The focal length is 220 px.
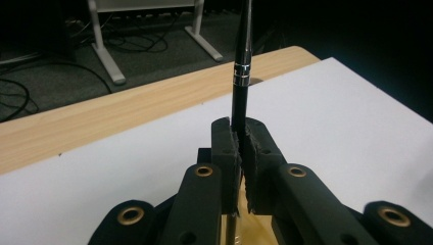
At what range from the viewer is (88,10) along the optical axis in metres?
1.380

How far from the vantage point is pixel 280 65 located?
1.722 feet

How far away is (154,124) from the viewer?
1.019 feet

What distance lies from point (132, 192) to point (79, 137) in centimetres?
12.3

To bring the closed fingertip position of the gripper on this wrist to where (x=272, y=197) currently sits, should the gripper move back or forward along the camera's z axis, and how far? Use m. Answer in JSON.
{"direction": "back", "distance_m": 0.036}

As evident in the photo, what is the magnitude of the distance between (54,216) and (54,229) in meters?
0.012

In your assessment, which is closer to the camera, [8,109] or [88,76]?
[8,109]

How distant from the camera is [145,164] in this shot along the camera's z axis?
0.882 ft

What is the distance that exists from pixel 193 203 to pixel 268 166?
0.106ft

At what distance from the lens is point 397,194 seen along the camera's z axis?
1.029ft

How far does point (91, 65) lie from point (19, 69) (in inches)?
14.66

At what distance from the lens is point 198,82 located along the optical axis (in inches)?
16.80

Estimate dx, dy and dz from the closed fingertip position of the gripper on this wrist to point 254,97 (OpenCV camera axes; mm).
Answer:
(58, -52, 281)

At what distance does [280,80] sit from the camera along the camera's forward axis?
1.461 feet

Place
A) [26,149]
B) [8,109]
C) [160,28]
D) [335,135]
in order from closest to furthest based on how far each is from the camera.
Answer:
[26,149], [335,135], [8,109], [160,28]

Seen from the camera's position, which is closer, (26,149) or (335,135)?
(26,149)

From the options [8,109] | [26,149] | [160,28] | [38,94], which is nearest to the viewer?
[26,149]

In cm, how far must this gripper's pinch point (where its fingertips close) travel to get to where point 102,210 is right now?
18.8

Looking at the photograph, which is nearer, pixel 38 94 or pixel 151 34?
pixel 38 94

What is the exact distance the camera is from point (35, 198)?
0.222 meters

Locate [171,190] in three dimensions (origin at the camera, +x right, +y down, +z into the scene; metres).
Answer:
(-0.051, 0.078, 0.255)

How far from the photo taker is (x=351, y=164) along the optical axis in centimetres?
33.5

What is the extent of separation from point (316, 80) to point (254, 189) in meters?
0.457

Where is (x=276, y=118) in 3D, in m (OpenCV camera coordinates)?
(0.099, -0.006, 0.368)

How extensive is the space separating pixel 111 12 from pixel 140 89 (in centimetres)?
169.9

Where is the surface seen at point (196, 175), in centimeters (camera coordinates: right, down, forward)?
(-0.6, 1.7, 7.1)

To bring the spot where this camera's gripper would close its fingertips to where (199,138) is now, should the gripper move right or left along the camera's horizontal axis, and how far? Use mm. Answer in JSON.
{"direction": "left", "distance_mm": 33}
